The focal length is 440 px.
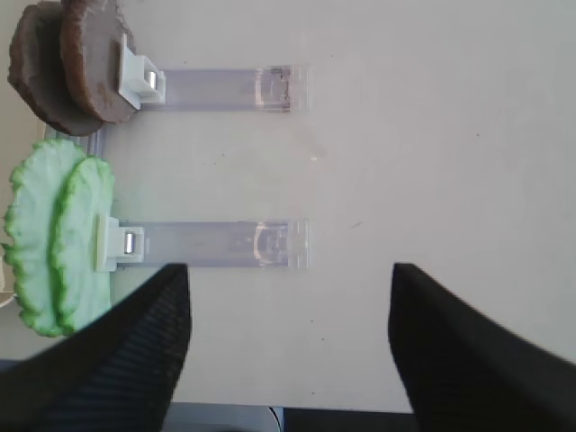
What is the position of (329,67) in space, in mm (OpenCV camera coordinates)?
(32, -110, 359)

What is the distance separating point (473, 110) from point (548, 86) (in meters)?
0.062

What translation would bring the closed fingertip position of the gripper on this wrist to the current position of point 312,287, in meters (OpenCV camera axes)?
(0.017, 0.039, 0.208)

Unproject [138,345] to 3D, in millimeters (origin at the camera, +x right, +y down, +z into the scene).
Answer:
(-29, 27, 85)

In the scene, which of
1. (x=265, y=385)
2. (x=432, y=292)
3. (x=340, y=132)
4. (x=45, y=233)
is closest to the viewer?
(x=432, y=292)

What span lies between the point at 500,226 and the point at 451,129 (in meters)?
0.083

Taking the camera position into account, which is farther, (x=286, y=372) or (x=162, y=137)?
(x=162, y=137)

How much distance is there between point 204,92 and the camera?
1.178ft

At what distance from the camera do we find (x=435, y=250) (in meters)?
0.332

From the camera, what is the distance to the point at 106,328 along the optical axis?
0.084 meters

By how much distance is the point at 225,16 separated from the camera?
1.210ft

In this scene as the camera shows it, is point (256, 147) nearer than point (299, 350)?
No

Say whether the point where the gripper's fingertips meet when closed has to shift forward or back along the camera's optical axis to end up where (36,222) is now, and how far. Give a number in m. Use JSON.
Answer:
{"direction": "forward", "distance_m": 0.104}

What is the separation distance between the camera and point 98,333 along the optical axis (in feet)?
0.269

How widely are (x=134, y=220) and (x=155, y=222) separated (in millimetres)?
17

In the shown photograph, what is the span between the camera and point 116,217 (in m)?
0.347

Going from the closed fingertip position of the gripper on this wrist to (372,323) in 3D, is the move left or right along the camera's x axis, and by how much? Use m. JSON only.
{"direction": "right", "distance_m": 0.061}

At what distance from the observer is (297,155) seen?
348mm

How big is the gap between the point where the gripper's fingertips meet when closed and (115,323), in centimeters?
5.0

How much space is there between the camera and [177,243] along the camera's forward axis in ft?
1.117

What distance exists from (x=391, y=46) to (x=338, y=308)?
0.214 meters

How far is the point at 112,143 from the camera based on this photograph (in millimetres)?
357

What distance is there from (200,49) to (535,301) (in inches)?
12.81

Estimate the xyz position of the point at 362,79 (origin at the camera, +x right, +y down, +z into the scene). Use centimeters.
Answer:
(5.8, -9.9, 35.6)

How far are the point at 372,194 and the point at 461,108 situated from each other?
0.326 ft

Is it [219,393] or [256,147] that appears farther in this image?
[256,147]

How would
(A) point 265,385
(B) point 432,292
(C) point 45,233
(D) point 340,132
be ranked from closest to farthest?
(B) point 432,292 < (C) point 45,233 < (A) point 265,385 < (D) point 340,132
